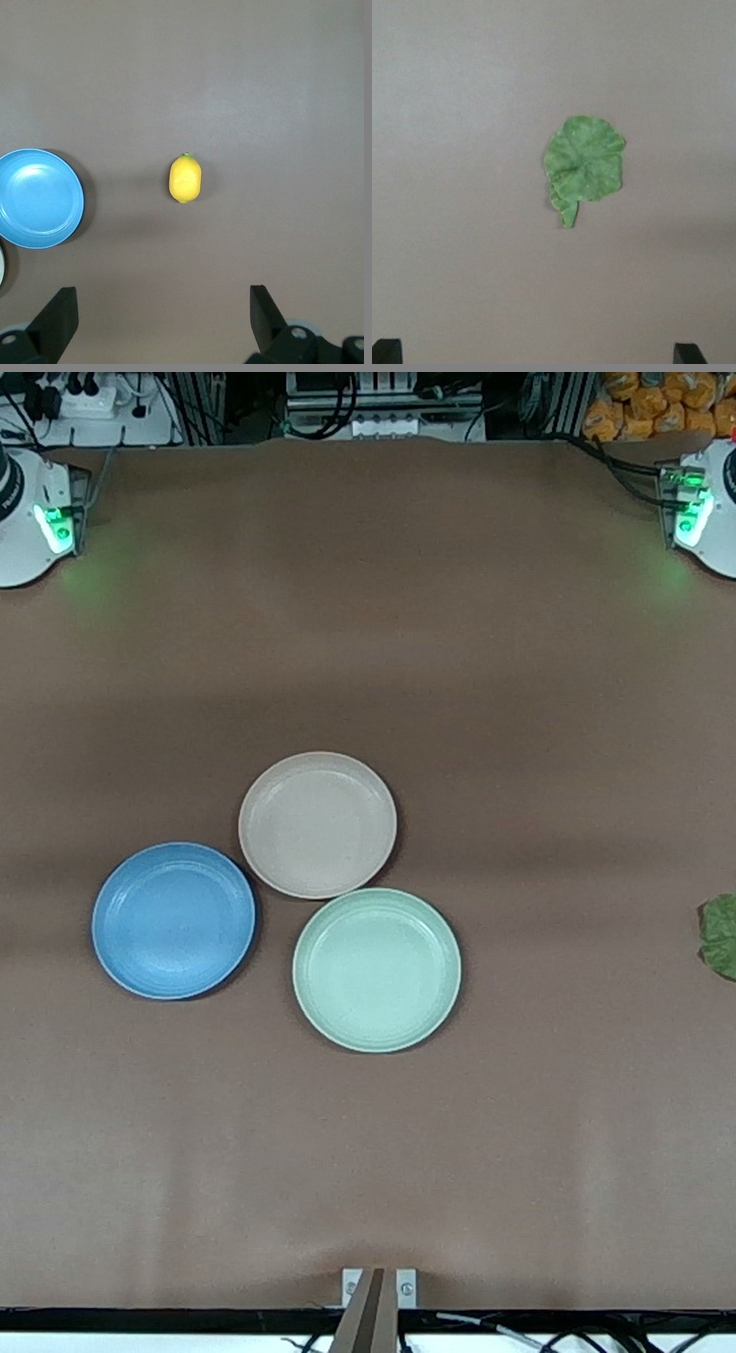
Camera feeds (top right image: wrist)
Could you tell me the width of the lettuce at (x=584, y=166)?
[A] 122mm
[B] 175mm
Answer: A
What is the depth value of the lettuce at (x=584, y=166)?
[A] 609mm
[B] 1140mm
[C] 326mm
[D] 174mm
Answer: A
